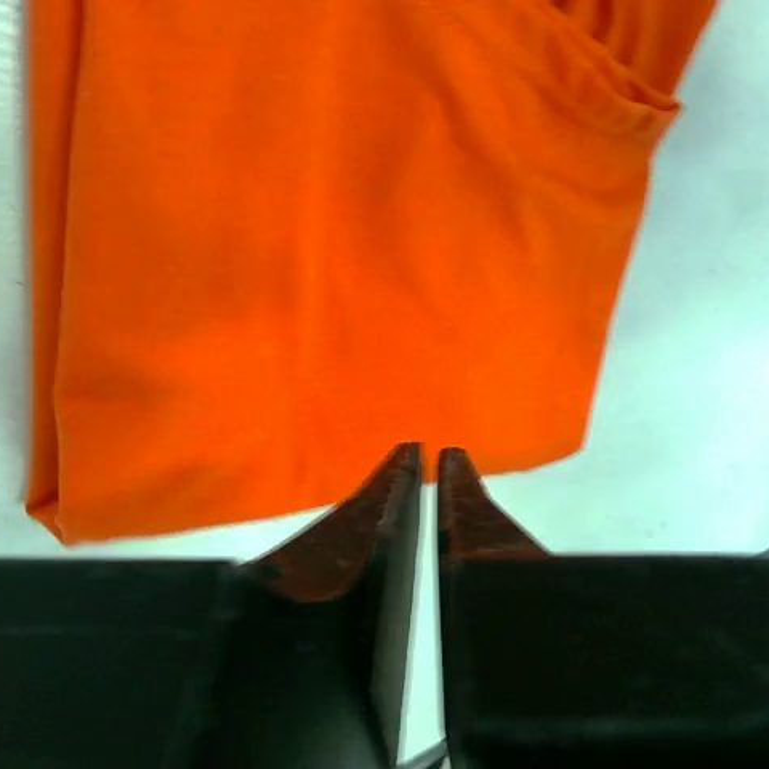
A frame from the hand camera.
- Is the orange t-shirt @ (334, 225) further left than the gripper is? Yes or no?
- Yes.
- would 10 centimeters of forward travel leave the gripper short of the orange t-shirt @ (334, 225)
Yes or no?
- No.
